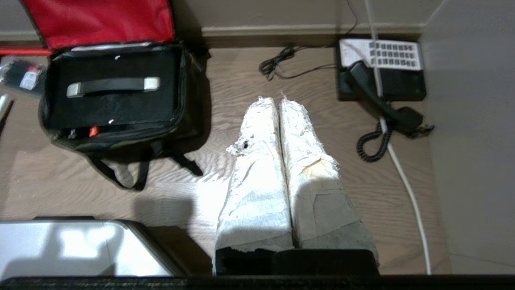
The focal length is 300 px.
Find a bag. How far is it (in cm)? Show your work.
Location: (121, 106)
Edges: (45, 83), (187, 47)
Span in pixels = √((187 - 45)² + (83 - 47)²) = 146 px
Physical span ≈ 32.1 cm
Depth = focal length · physical span / span in pixels = 300 · 32.1 / 146 = 66.0 cm
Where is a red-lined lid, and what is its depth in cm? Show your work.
Location: (96, 0)
Edges: (24, 5), (168, 1)
Span in pixels = √((168 - 24)² + (5 - 1)²) = 144 px
Physical span ≈ 31.1 cm
Depth = focal length · physical span / span in pixels = 300 · 31.1 / 144 = 64.8 cm
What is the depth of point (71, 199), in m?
0.721
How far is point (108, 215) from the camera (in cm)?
71.2
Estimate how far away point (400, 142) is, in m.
0.725
